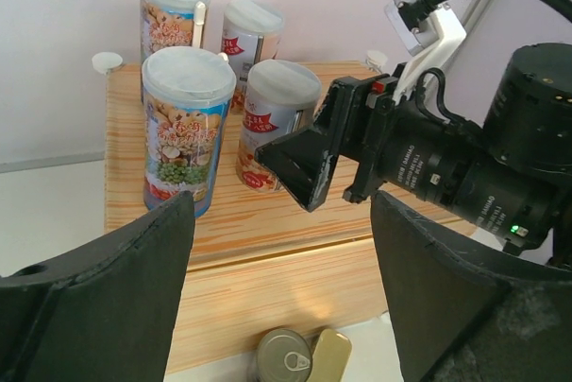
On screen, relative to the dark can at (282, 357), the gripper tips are higher.
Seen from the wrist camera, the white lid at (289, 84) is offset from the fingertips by 0.5cm to the right.
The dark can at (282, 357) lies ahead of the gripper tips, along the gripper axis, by 2.0cm.
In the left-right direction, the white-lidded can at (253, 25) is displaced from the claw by 3.1cm to the left.
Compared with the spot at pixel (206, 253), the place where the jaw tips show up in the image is higher.
